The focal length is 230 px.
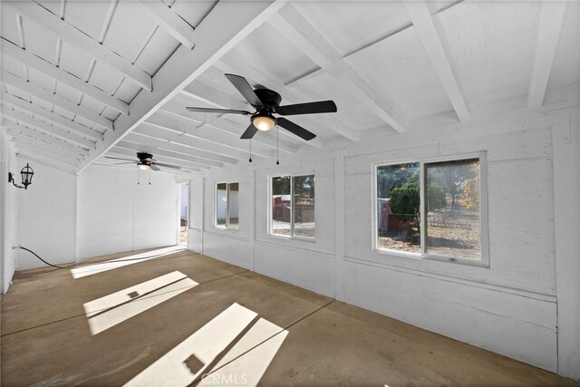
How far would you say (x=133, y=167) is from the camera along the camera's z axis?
7.23 m

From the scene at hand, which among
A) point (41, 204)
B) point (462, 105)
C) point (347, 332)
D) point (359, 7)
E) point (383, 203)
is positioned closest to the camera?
point (359, 7)

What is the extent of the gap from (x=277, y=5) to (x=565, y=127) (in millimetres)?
3005

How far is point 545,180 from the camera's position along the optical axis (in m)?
2.40

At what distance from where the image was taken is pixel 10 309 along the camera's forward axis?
11.5ft

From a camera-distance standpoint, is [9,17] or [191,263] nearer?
[9,17]

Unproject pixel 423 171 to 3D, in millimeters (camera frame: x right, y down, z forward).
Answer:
(1865, -303, 3230)

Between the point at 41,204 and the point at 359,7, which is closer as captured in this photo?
the point at 359,7

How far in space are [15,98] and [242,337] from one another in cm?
388

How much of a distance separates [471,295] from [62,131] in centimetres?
634

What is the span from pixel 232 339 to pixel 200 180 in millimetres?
5663

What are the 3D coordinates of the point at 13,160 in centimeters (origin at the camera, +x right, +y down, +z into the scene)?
(-584, -69, 488)

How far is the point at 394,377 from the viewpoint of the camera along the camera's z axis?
2.26m

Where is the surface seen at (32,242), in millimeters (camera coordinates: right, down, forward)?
(-6266, 1189, 5629)

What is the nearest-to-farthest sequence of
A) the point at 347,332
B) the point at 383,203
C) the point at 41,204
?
the point at 347,332 < the point at 383,203 < the point at 41,204

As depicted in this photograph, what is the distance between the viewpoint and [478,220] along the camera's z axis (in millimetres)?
2850

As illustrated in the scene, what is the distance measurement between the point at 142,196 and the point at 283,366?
744 cm

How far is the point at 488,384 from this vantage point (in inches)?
85.3

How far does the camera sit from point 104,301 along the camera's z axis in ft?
12.7

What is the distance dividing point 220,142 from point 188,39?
8.88ft

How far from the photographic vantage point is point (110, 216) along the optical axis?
711 cm

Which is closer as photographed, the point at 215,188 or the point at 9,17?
the point at 9,17

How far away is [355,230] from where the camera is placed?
385 cm
